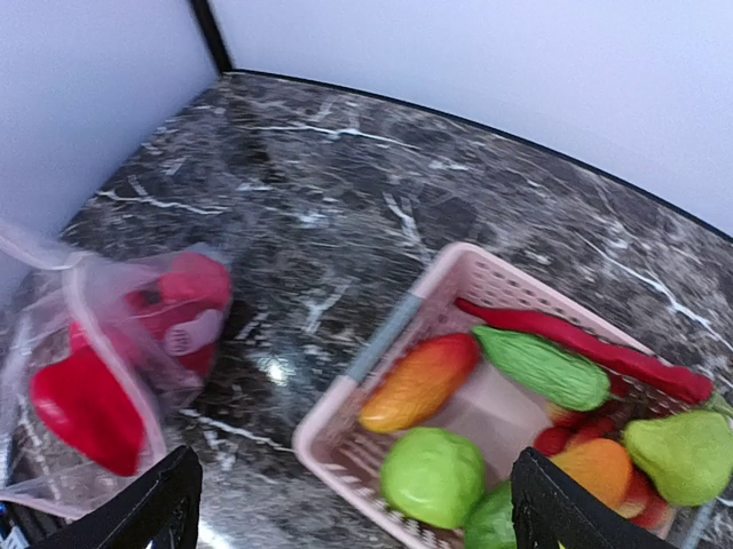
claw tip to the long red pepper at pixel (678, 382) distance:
10 inches
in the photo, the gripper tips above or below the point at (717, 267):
below
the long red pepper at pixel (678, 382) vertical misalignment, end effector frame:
3 inches down
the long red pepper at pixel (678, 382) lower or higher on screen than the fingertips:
higher
